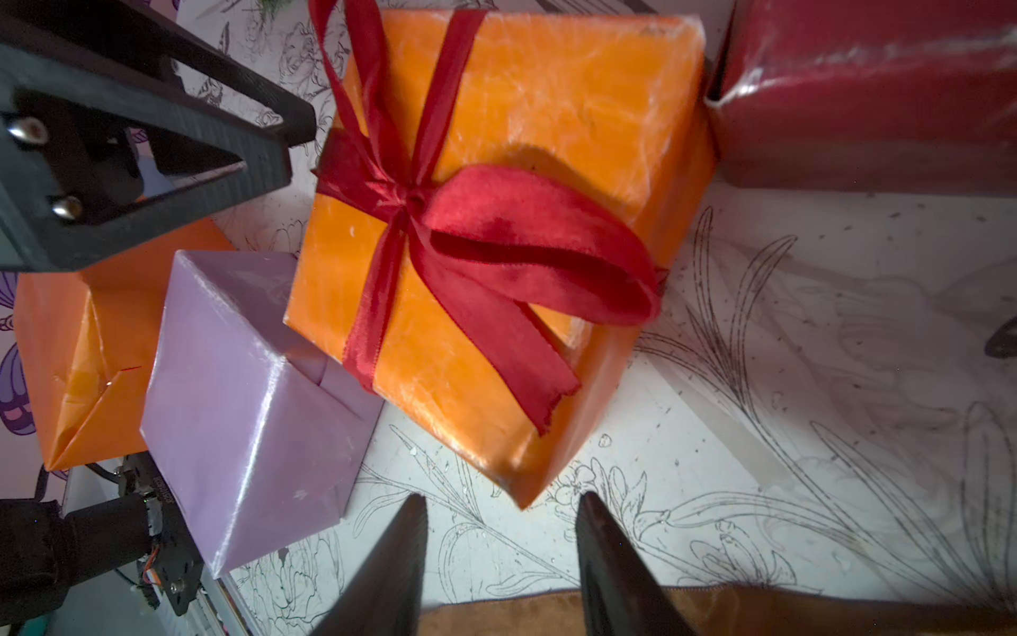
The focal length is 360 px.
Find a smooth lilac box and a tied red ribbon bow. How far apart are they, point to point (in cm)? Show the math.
Smooth lilac box: pixel (259, 418), depth ≈ 17.4 cm
Tied red ribbon bow: pixel (514, 244), depth ≈ 9.0 cm
Difference across the image ≈ 13.7 cm
Depth difference = 17.4 − 9.0 = 8.4 cm
Distance = √(difference across the image² + depth difference²) = √(13.7² + 8.4²) = 16.1 cm
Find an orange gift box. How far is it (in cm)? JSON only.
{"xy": [90, 314], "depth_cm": 21.7}
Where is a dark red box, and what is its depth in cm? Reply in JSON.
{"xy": [863, 96], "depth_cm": 7.5}
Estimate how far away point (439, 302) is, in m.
0.118
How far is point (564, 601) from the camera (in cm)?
17.4
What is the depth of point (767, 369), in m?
0.139
